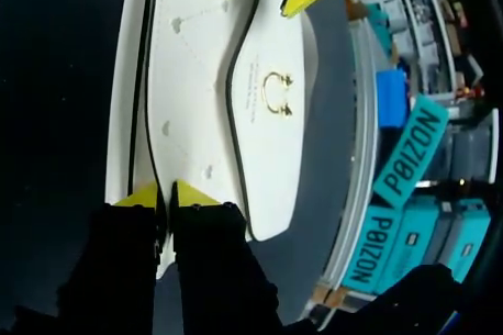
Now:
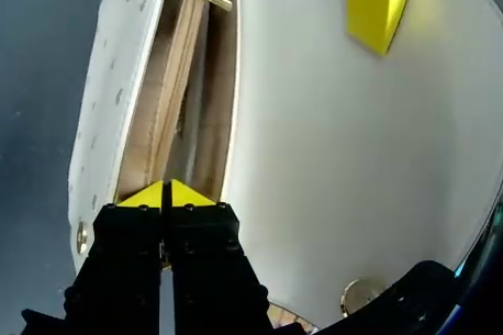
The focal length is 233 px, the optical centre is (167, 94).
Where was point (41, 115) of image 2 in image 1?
[101, 99]
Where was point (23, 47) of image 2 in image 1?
[66, 5]
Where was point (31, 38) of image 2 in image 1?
out of view
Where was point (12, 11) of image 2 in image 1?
out of view
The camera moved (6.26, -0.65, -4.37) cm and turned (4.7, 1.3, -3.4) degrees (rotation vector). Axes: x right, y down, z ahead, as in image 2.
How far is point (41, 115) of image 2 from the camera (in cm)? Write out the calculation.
Same point in image 1: (101, 99)
Lens distortion: too large to triangulate
Estimated depth: about 17.0 cm
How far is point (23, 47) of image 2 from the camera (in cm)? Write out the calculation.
Same point in image 1: (66, 5)
Lens distortion: too large to triangulate
Estimated depth: about 16.7 cm
